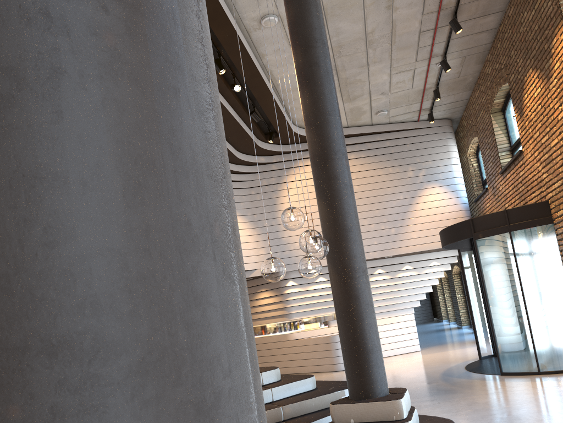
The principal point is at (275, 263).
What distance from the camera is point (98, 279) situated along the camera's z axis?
0.25m

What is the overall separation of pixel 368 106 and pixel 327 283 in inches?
183

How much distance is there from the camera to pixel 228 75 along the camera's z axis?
29.3 feet

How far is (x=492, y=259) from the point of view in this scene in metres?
8.38

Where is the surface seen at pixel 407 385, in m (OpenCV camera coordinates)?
(2.40, 2.20, 8.82)

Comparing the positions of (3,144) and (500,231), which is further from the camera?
(500,231)

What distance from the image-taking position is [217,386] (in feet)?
0.98

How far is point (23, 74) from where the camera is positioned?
247 millimetres

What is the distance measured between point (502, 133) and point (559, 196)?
11.1ft

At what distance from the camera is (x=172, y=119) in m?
0.31

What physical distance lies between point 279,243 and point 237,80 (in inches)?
181

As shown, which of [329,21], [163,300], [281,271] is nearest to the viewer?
[163,300]

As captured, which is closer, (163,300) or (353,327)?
(163,300)

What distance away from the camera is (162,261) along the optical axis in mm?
280

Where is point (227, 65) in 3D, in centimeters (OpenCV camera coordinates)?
(-84, -348, 854)

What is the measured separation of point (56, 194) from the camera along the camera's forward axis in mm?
246

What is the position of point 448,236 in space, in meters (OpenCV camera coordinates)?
(3.32, -0.54, 9.29)

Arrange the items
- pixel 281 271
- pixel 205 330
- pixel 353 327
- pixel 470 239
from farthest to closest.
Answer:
pixel 470 239 > pixel 353 327 > pixel 281 271 > pixel 205 330

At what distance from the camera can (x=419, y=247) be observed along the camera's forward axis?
12.6 m

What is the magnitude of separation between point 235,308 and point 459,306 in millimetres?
20847

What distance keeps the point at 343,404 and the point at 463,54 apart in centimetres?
817

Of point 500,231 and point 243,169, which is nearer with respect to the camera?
point 500,231

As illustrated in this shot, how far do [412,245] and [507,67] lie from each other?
4.98 meters
